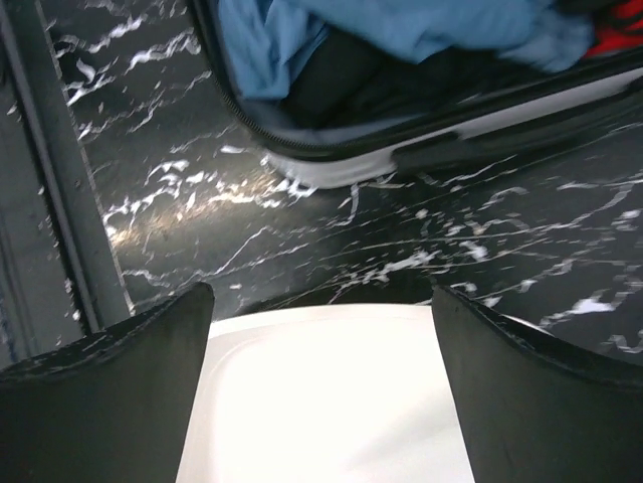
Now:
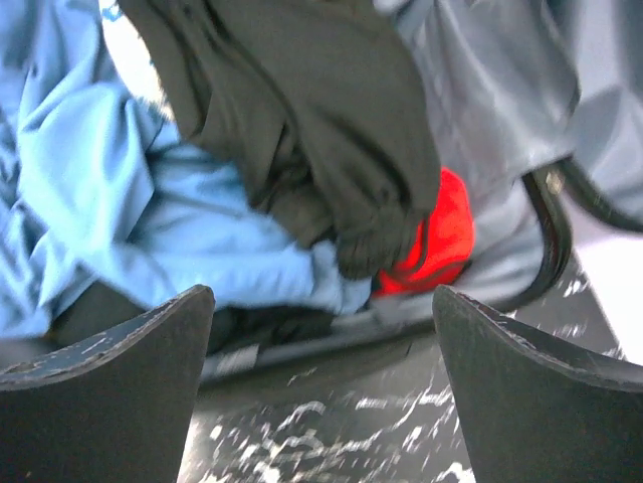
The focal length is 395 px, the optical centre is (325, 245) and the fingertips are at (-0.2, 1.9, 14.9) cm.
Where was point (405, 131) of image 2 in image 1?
out of view
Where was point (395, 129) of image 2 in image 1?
out of view
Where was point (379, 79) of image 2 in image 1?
out of view
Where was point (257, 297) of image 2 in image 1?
[477, 34]
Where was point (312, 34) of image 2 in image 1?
out of view
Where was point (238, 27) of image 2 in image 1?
out of view
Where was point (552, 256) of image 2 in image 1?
out of view
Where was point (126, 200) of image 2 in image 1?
out of view
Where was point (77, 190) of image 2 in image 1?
out of view
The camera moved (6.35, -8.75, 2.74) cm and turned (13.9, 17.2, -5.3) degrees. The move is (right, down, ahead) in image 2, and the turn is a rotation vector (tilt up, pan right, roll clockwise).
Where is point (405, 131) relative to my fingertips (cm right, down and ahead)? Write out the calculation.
Match in image 1: out of view, so can't triangulate
Depth by eye ≈ 27.6 cm
Right of the camera = (x - centre x) · depth / focal length = (405 - 325) · 27.6 / 395 = 5.6 cm
Down from the camera = (y - centre y) · depth / focal length = (131 - 245) · 27.6 / 395 = -8.0 cm
From the fingertips = (right, down, depth) - fingertips = (5.6, -8.0, 27.6) - (-0.2, 1.9, 14.9) = (5.8, -9.9, 12.7) cm
Between the fingers? no
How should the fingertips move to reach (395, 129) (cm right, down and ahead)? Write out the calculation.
Match in image 1: out of view, so can't triangulate
Depth by eye ≈ 26.4 cm
Right of the camera = (x - centre x) · depth / focal length = (395 - 325) · 26.4 / 395 = 4.7 cm
Down from the camera = (y - centre y) · depth / focal length = (129 - 245) · 26.4 / 395 = -7.8 cm
From the fingertips = (right, down, depth) - fingertips = (4.7, -7.8, 26.4) - (-0.2, 1.9, 14.9) = (4.9, -9.7, 11.5) cm
Between the fingers? no
